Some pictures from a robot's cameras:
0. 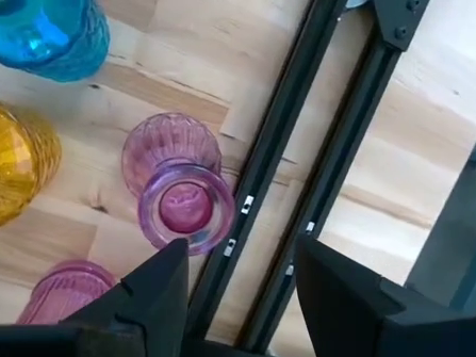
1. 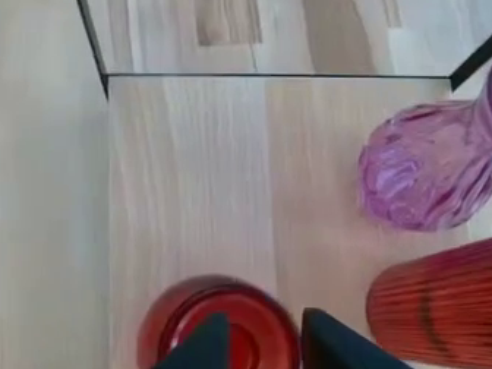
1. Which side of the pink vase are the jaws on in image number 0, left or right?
right
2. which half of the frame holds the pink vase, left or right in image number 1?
right
